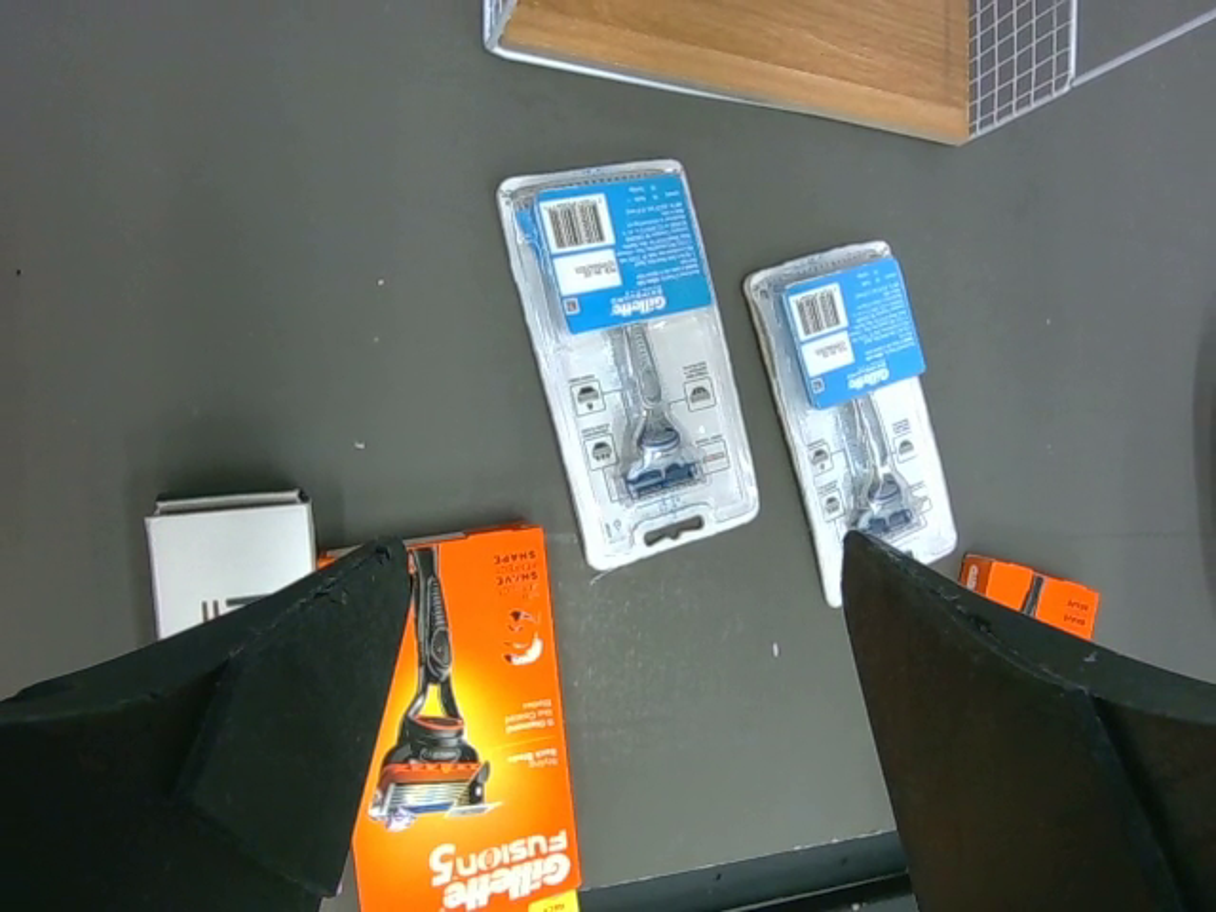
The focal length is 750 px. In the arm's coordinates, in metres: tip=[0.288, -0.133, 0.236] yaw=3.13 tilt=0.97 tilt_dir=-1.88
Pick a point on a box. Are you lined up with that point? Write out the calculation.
Box: at (1061, 603)
Going straight down, the gripper lands at: (447, 514)
Offset right in the picture ≈ 0.382 m
Offset up in the picture ≈ -0.063 m
Picture right, in the arm's axes = (cos(yaw), sin(yaw)) = (cos(3.13), sin(3.13)) = (-1.000, 0.012)
Picture up, in the arm's axes = (-sin(yaw), cos(yaw)) = (-0.012, -1.000)
Move = offset right * picture right + offset up * picture up = 0.382 * (-1.000, 0.012) + (-0.063) * (-0.012, -1.000) = (-0.381, 0.068) m
New position = tip + move = (0.288, -0.133) + (-0.381, 0.068) = (-0.093, -0.065) m
Length of the move = sqrt((-0.381)^2 + 0.068^2) = 0.387 m
Lined up (within 0.02 m)? 0.387 >= 0.02, so no
